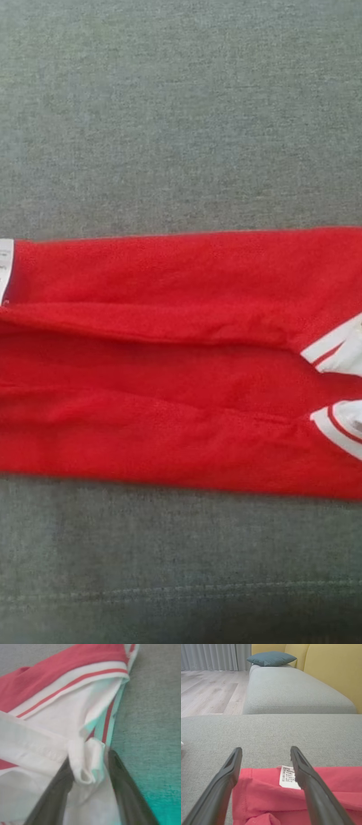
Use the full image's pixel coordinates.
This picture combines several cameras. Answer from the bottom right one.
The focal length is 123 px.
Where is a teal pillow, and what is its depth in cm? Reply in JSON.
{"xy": [270, 658], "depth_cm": 143.3}
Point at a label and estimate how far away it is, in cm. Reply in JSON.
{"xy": [287, 777], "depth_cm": 15.7}
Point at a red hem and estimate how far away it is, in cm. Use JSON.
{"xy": [356, 784], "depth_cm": 17.4}
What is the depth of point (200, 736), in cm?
28.6
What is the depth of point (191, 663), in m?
3.132
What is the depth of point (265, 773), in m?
0.172
